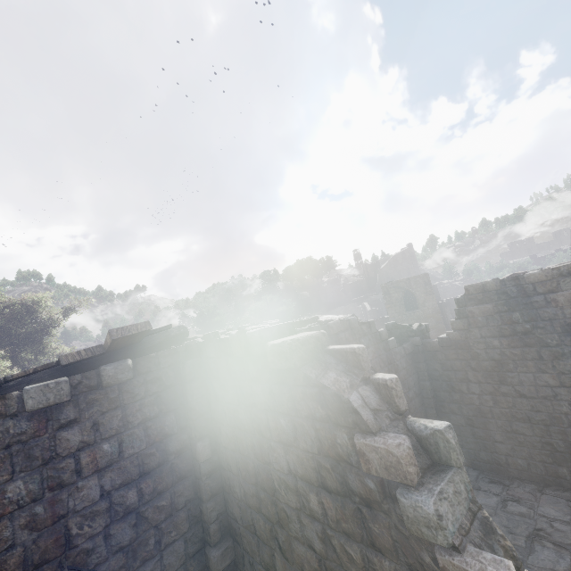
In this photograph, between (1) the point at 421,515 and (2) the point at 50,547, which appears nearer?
(1) the point at 421,515

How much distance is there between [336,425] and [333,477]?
69 centimetres

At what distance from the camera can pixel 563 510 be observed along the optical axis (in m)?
8.23

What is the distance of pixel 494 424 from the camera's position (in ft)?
33.6

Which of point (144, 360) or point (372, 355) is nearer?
point (144, 360)

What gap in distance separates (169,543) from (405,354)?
9.74 metres

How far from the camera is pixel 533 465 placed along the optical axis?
9531mm

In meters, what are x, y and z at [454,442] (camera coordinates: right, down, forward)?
(1.61, 1.50, 2.73)

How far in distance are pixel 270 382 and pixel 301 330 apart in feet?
13.9

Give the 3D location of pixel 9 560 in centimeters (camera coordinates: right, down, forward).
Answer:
(-367, 366, 379)

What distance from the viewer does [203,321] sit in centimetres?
7444

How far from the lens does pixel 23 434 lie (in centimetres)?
418

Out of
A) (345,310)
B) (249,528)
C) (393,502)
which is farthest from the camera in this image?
(345,310)

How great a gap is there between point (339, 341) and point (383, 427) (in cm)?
640

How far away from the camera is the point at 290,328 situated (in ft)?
14.5

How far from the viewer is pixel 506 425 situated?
999 cm

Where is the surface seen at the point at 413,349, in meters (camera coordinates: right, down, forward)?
(5.33, 2.66, 11.89)

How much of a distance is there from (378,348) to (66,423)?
362 inches

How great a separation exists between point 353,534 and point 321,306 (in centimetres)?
7661

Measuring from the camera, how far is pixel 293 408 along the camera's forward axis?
12.2 feet

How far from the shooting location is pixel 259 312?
226ft

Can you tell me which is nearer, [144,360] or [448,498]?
[448,498]

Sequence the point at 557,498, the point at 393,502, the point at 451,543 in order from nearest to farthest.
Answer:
the point at 451,543 < the point at 393,502 < the point at 557,498
